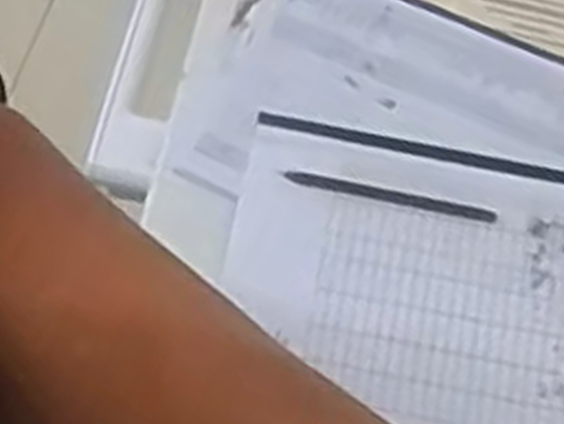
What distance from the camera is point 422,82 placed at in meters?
0.88

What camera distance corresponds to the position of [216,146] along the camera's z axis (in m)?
0.84

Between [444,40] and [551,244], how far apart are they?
0.18 m

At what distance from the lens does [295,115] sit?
84.8cm

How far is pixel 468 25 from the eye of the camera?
0.90m

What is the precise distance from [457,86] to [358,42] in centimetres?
7.7

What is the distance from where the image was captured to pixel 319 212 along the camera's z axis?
82.1cm

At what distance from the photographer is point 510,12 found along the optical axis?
92.3 cm

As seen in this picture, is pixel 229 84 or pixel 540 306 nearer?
pixel 540 306

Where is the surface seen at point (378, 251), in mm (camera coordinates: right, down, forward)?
(62, 25, 812)

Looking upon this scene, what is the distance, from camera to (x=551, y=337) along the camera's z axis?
0.78 m

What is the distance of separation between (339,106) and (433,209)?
0.10 m

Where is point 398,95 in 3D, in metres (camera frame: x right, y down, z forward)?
(0.080, -0.080, 0.868)

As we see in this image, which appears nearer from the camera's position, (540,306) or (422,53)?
(540,306)

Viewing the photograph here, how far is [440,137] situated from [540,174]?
71mm

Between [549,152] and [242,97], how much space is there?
0.21 metres

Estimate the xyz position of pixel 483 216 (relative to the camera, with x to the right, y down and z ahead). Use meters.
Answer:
(0.130, 0.003, 0.812)

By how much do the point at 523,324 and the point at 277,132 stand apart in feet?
0.66

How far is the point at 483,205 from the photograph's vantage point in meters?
0.82

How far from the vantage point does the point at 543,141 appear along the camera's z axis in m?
0.85
